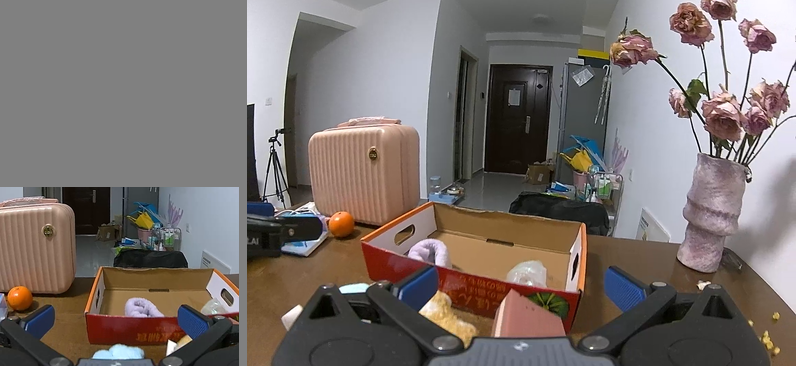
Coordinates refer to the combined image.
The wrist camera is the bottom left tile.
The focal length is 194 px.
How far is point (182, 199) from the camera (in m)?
1.97
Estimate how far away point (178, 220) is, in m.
2.09
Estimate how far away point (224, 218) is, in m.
1.18
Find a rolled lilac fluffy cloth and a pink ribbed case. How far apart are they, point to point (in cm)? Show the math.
Rolled lilac fluffy cloth: at (142, 307), depth ~ 35.5 cm
Pink ribbed case: at (22, 245), depth ~ 43.6 cm
Difference across the image ~ 30.6 cm
Depth difference = 43.6 - 35.5 = 8.1 cm
Distance = sqrt(difference across the image**2 + depth difference**2) = sqrt(30.6**2 + 8.1**2) = 31.7 cm
